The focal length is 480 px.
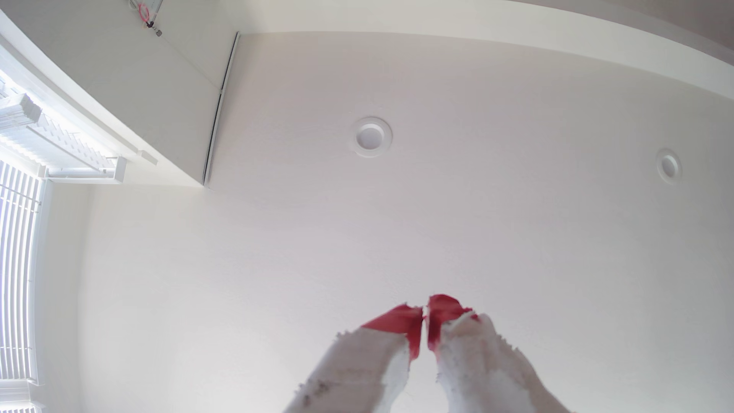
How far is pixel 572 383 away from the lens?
2.857 ft

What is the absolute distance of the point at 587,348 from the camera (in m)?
0.887

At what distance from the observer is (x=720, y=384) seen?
2.761 feet

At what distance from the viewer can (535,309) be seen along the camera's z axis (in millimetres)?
909

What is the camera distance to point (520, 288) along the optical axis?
0.919 meters

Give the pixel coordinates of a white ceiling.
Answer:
[476,218]

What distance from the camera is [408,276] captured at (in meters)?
0.930

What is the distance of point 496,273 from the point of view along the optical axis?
92.7 cm
